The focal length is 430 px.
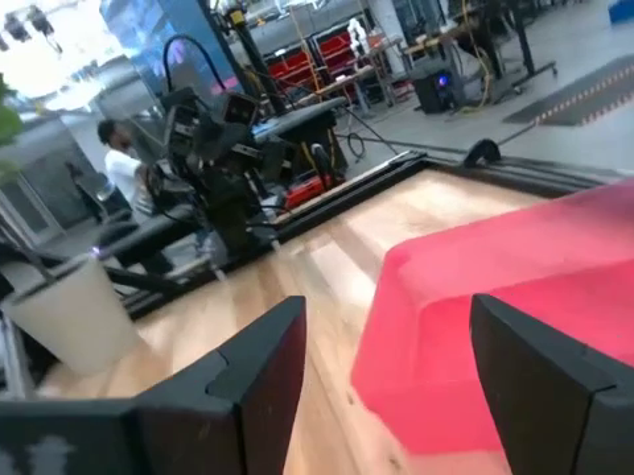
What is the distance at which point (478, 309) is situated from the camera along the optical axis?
100 millimetres

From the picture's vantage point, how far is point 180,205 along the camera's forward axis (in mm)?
712

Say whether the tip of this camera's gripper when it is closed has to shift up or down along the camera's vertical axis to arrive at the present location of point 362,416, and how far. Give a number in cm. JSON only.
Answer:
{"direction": "down", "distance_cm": 11.6}

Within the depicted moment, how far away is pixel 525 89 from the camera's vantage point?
14.594ft

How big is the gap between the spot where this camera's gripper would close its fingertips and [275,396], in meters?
0.04

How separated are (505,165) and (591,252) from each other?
289mm

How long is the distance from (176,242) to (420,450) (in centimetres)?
83.5

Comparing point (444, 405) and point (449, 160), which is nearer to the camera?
point (444, 405)

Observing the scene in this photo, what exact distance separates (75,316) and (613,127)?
3433mm

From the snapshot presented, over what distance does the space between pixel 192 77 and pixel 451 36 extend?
4.36 m

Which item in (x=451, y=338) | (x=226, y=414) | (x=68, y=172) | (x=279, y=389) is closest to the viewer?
(x=226, y=414)

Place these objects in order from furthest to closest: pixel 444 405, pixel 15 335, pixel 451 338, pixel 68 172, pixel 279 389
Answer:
pixel 68 172 > pixel 15 335 > pixel 451 338 > pixel 444 405 > pixel 279 389

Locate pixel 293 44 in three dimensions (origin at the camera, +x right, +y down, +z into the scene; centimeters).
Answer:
(-25.3, -216.7, 481.1)

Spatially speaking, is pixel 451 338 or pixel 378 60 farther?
pixel 378 60

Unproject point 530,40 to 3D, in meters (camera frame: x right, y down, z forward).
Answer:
(2.762, -2.557, 5.351)

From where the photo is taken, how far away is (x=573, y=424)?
62 millimetres

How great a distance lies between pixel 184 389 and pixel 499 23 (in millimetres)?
5614

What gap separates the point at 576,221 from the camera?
353mm

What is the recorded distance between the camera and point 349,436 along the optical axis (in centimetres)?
30.9

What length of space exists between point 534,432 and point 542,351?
1.7 centimetres

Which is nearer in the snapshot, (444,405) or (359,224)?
(444,405)

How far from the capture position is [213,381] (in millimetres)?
67

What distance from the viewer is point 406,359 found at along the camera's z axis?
1.136 feet

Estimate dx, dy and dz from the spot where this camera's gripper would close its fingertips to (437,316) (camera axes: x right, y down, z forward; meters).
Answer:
(0.095, 0.054, 0.282)

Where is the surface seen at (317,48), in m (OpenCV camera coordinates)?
(0.013, -2.136, 4.826)

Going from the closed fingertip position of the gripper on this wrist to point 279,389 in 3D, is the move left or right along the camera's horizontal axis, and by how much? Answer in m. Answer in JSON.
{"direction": "left", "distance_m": 0.024}

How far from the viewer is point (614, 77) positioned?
3.67m
